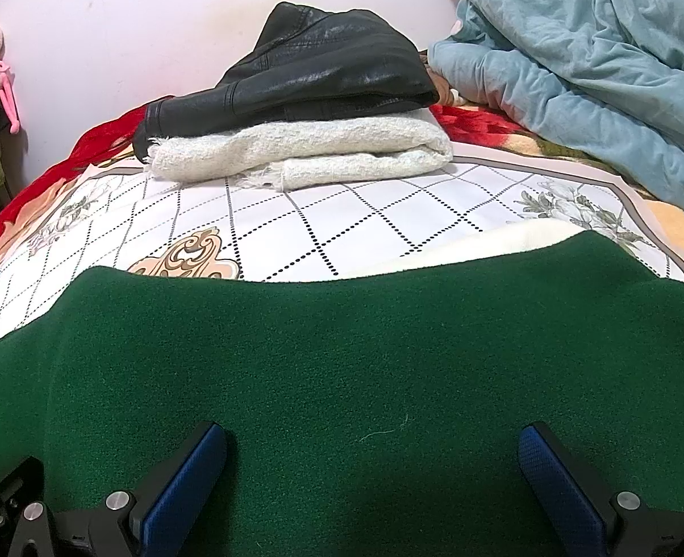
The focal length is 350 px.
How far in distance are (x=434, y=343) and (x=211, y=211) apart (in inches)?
10.93

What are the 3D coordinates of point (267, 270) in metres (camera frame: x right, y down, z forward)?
(-0.053, -0.006, 0.246)

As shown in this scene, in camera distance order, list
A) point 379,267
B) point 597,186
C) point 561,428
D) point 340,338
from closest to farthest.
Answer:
point 561,428, point 340,338, point 379,267, point 597,186

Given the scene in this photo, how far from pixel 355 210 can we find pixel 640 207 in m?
0.379

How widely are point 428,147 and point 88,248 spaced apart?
0.401 metres

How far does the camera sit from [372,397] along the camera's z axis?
0.120 meters

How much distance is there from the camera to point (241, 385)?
12.9 centimetres

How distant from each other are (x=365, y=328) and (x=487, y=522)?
0.298 ft

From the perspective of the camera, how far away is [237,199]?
347 millimetres

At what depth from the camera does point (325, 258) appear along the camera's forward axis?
0.251 metres

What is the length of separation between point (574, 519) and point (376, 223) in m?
0.248

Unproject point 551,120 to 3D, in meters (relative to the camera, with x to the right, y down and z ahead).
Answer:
(0.425, -0.355, 0.588)

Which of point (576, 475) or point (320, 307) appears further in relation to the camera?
point (320, 307)

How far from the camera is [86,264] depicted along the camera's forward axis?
29.0cm

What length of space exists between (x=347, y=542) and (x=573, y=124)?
2.474 ft

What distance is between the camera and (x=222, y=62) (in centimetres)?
138.1

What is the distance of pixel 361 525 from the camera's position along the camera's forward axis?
0.274 feet

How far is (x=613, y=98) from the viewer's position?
451 mm

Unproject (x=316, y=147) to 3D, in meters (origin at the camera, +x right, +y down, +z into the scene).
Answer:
(-0.031, -0.148, 0.372)

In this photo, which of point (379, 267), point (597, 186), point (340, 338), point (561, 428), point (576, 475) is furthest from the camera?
point (597, 186)

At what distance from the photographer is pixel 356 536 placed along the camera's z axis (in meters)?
0.081
